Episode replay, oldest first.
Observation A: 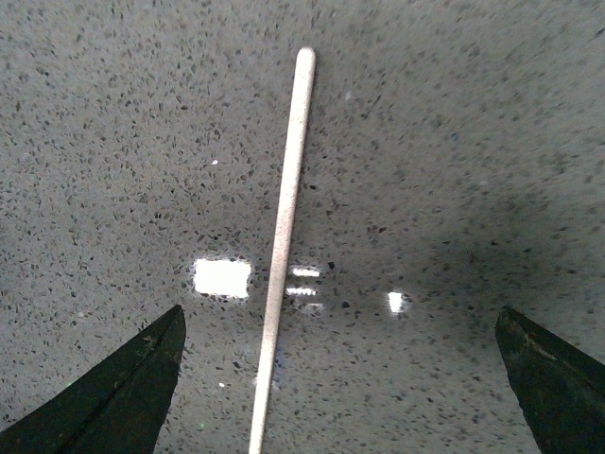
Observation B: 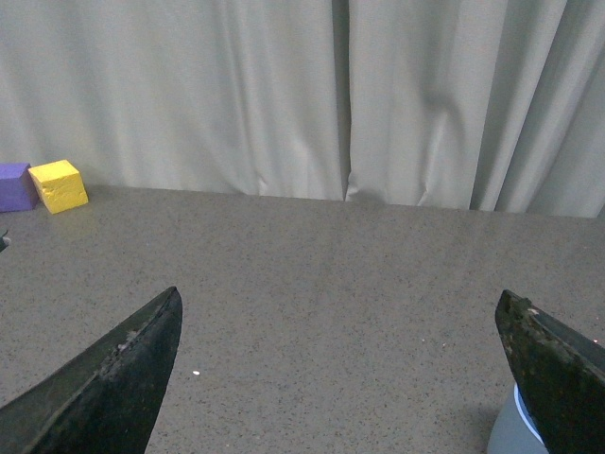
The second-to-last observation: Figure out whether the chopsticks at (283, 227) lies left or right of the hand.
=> Left.
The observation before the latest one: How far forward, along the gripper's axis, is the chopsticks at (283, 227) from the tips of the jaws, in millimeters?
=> 60 mm.
